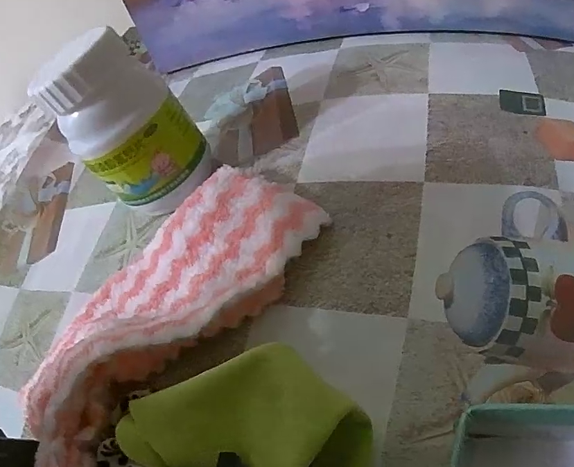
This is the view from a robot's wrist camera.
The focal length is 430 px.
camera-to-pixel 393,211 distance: 18 cm.
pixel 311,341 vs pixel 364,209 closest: Pixel 311,341.
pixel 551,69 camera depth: 21 cm.
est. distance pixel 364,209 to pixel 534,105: 11 cm.
